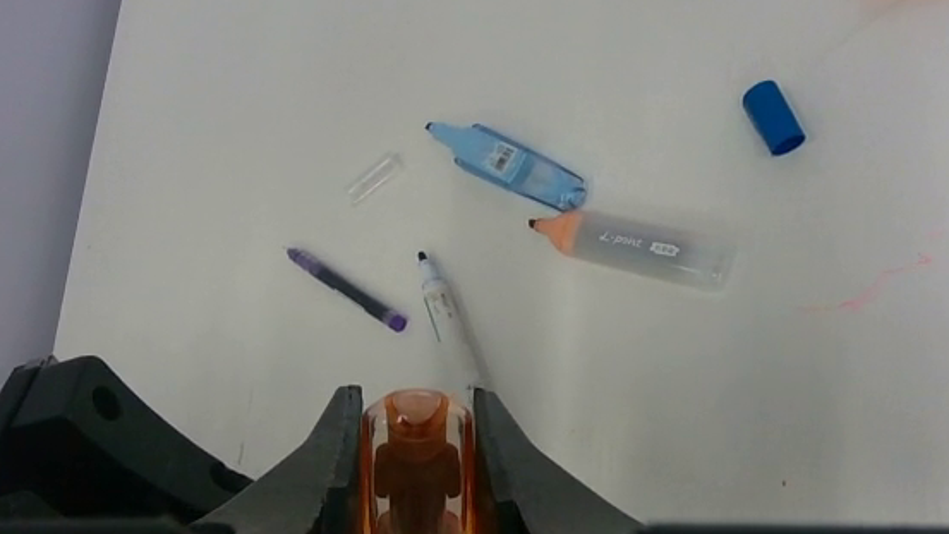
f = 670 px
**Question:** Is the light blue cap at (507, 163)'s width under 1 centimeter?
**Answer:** No

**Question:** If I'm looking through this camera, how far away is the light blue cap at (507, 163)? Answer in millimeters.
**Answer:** 363 millimeters

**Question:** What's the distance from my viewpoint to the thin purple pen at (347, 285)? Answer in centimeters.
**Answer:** 41.9 centimeters

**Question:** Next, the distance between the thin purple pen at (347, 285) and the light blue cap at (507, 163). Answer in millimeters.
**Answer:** 126 millimeters

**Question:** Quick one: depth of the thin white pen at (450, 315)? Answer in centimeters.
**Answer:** 36.9 centimeters

